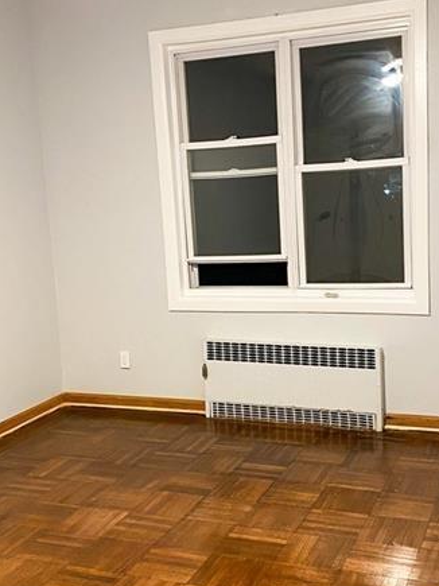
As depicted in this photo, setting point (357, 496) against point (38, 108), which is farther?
point (38, 108)

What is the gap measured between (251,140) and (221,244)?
24.5 inches

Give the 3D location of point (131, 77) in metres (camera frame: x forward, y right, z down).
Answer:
(4.35, -0.50, -1.23)

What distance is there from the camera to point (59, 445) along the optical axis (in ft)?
13.6

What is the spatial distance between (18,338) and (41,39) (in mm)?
1764

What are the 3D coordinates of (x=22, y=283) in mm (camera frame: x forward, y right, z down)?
(4481, -1149, -55)

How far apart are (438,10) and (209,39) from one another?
4.01ft

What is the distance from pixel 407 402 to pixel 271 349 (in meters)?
0.78

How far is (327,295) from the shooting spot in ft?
13.6

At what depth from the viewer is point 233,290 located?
14.4 feet

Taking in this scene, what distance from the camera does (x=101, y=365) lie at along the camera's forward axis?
4727 mm

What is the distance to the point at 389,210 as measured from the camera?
4.00 metres

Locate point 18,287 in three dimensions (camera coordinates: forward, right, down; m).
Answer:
(4.45, -1.16, -0.03)

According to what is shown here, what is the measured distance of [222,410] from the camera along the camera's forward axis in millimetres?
4358

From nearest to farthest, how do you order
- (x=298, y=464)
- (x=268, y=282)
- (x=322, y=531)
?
(x=322, y=531)
(x=298, y=464)
(x=268, y=282)

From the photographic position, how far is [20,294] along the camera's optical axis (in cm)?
447

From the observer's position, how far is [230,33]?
407cm

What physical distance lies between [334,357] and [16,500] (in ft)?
5.70

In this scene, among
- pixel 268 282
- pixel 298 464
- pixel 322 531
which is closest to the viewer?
pixel 322 531

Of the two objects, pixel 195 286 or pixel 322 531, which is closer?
pixel 322 531

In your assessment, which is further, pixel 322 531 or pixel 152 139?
pixel 152 139

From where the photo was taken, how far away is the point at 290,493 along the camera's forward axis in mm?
3289

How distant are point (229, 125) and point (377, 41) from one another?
93 centimetres
